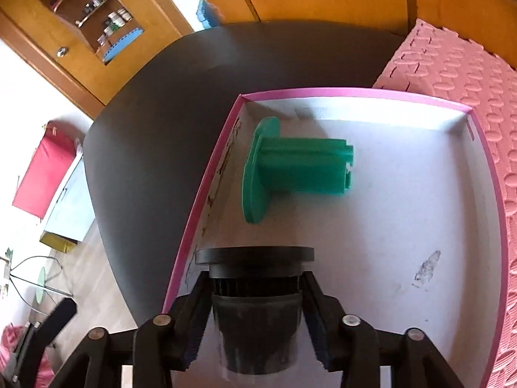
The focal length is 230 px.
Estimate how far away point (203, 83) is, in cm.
33.6
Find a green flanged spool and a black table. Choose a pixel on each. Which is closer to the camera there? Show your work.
Green flanged spool: at (298, 172), depth ≈ 12.1 cm
Black table: at (157, 143), depth ≈ 30.8 cm
Comparison: 12.1 < 30.8
Answer: green flanged spool
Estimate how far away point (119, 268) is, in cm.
23.9
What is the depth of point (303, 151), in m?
0.118
